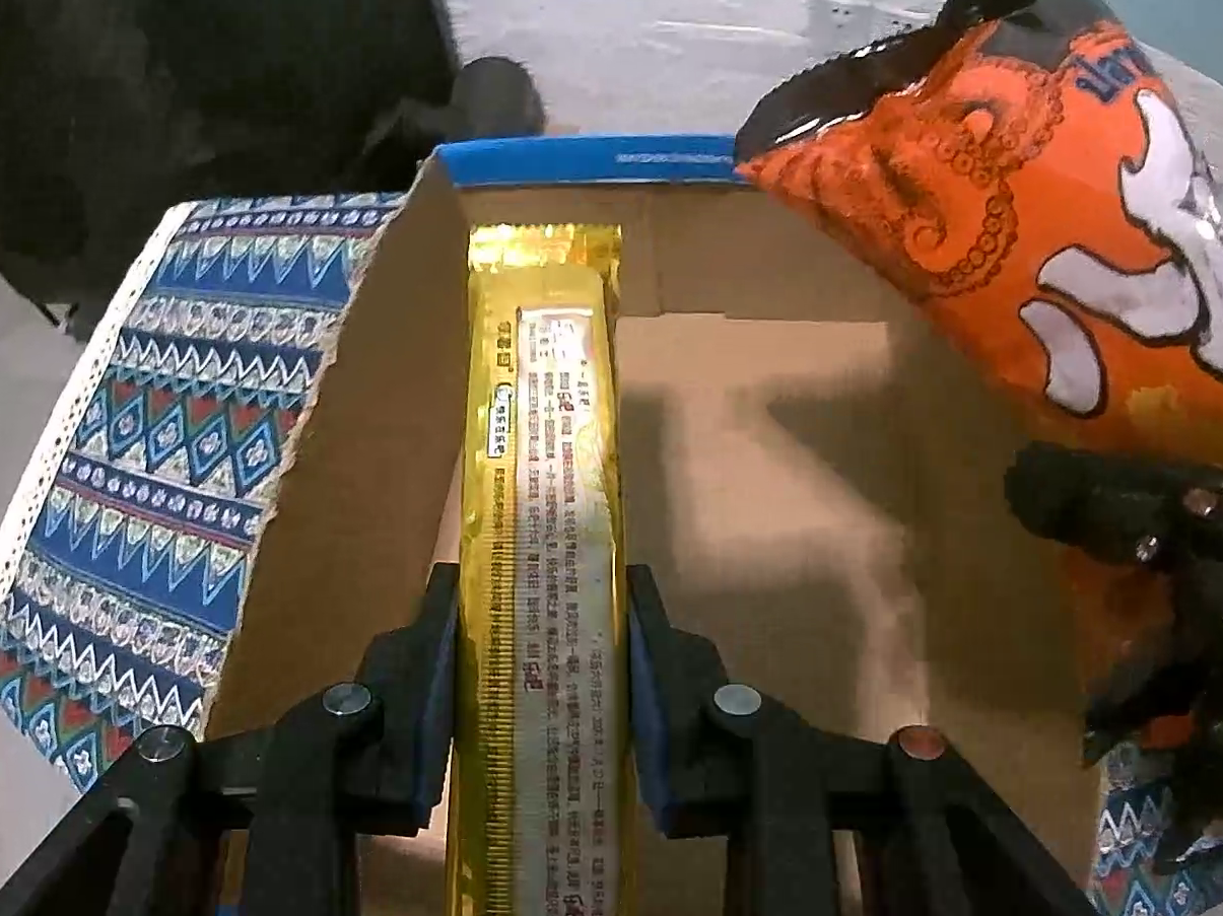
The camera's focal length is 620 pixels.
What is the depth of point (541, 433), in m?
0.119
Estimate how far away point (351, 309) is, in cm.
20.5
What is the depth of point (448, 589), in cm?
10.6
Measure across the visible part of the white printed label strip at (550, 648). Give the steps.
Real span ≈ 1.6 cm
Edge pixels: (514, 648), (613, 648)
Span in the image = 613 − 514 = 99 px
